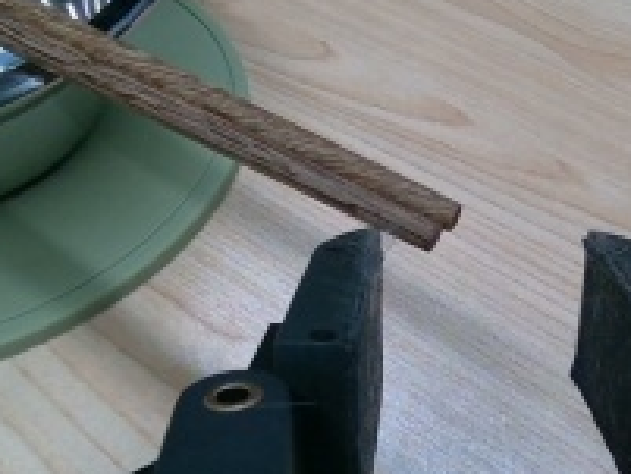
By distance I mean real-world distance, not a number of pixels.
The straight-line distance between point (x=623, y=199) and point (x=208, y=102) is 0.125 meters.
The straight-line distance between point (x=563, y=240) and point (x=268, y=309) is 0.076 meters.
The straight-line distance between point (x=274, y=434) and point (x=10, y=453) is 0.096 meters.
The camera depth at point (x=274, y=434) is 0.064 meters.
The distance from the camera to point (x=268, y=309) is 0.158 meters.
